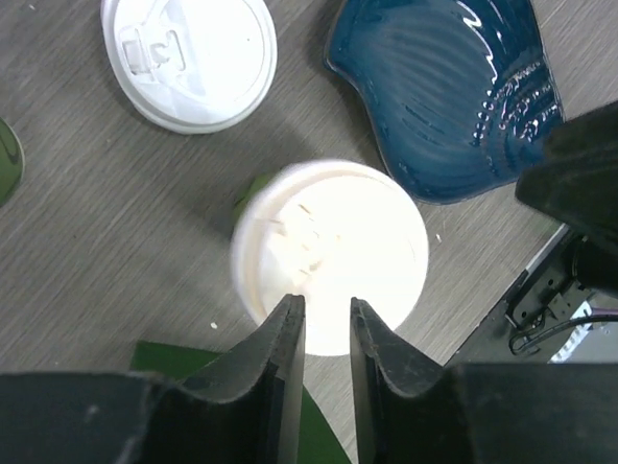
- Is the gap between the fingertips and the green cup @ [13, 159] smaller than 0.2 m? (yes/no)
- yes
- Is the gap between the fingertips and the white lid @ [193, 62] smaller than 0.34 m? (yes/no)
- yes
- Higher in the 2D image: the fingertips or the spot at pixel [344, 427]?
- the fingertips
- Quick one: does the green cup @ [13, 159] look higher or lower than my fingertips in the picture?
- higher
